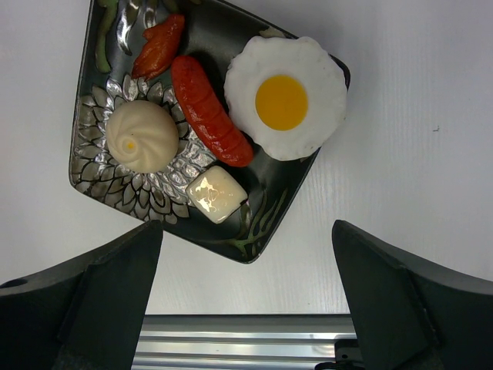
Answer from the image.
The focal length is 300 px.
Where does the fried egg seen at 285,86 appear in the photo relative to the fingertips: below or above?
Above

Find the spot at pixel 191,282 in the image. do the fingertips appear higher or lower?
Higher

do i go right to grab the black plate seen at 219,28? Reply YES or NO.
NO

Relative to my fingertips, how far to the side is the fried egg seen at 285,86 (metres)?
Right: 0.027 m

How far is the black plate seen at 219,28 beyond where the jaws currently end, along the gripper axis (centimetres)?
Around 14.2 cm

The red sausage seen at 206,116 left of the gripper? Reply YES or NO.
YES

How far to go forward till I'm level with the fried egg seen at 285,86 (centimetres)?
Around 10.9 cm

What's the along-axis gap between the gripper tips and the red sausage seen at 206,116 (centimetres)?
Around 10.2 cm

